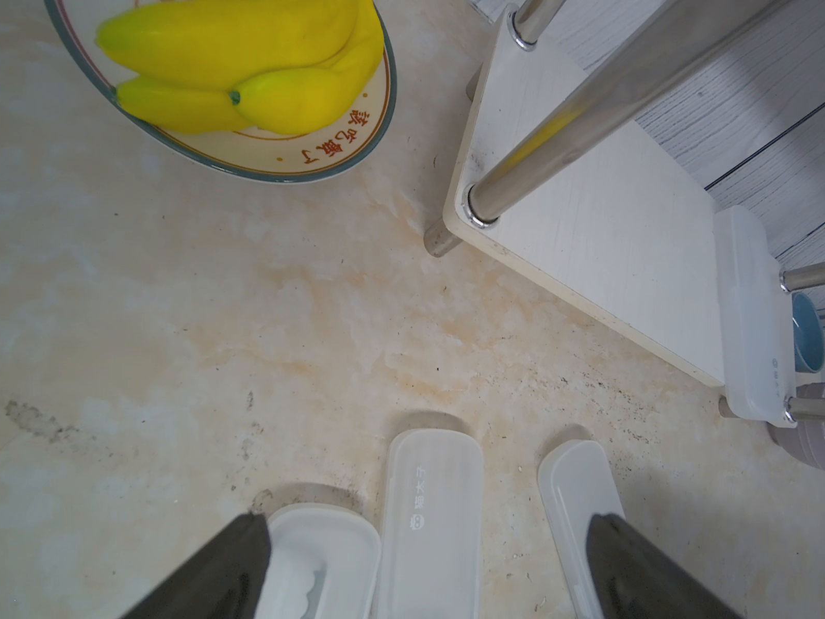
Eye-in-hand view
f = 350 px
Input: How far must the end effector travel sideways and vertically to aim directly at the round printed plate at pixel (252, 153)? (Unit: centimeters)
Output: Just 10.4cm left and 8.1cm up.
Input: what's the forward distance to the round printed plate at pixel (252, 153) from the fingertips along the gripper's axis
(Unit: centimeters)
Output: Approx. 17.9cm.
